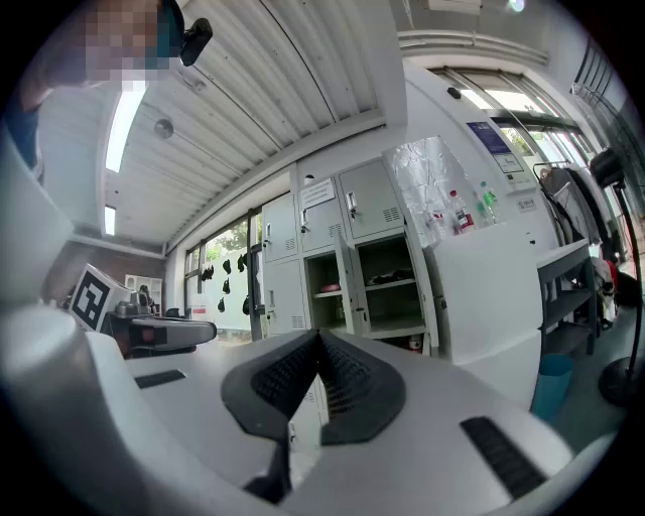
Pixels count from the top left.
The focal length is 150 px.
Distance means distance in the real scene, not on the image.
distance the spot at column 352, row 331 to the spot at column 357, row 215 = 555 millimeters
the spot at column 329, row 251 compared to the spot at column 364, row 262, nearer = The spot at column 329, row 251
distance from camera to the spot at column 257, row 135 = 1406 millimeters
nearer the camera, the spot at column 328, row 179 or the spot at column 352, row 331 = The spot at column 352, row 331
